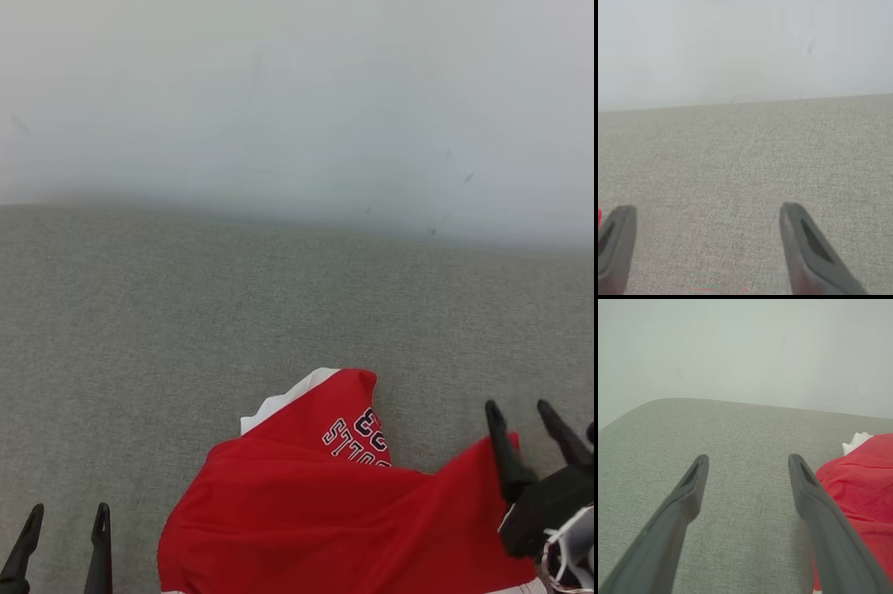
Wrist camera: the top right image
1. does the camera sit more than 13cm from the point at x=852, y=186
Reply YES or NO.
YES
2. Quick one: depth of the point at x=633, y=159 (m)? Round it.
Depth: 0.32m.
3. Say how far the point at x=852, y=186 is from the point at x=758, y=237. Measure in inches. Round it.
~3in
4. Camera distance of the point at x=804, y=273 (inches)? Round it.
3in or so.
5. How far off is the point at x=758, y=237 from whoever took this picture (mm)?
Somewhere near 210mm.
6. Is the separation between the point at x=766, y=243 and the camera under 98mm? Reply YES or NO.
NO
